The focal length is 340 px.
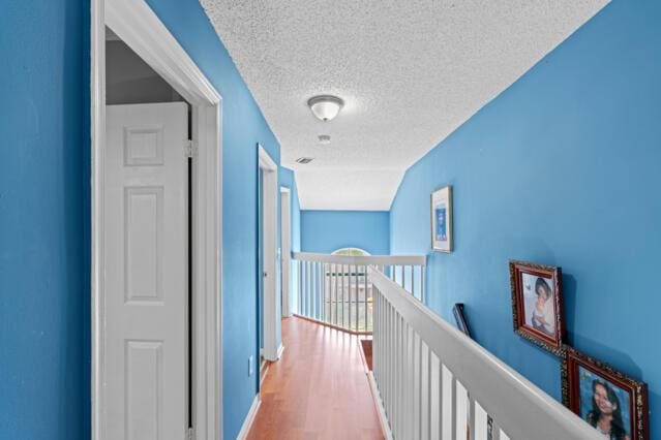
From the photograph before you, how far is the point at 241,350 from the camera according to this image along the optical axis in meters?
2.11

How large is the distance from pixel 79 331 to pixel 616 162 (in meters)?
1.87

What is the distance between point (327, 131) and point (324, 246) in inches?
151

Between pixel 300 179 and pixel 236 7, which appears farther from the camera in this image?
pixel 300 179

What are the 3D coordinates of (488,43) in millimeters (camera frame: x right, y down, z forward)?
(788, -878, 1698)

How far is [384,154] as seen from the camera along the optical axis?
427 centimetres

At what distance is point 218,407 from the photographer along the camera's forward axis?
1.62 metres

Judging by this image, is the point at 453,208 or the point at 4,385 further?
the point at 453,208

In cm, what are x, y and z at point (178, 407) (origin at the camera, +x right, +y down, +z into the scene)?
(-71, 87, 159)

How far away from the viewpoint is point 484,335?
8.32 ft

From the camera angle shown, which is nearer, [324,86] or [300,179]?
[324,86]

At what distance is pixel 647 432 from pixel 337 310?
345 cm

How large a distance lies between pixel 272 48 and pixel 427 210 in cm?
290

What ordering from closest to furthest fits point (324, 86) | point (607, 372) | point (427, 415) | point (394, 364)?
point (427, 415) → point (607, 372) → point (394, 364) → point (324, 86)

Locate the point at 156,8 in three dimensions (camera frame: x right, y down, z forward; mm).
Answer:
(-540, -657, 1060)

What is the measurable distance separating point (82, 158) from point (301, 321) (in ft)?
14.1

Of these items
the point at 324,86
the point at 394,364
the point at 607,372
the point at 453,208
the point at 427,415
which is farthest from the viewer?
the point at 453,208

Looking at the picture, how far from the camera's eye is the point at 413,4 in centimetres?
139

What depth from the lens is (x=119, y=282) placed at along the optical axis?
1.61 metres

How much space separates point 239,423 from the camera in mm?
2031

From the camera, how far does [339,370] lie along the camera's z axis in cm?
312

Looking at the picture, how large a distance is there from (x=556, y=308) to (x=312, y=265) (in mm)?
3435

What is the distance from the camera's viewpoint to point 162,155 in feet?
5.36
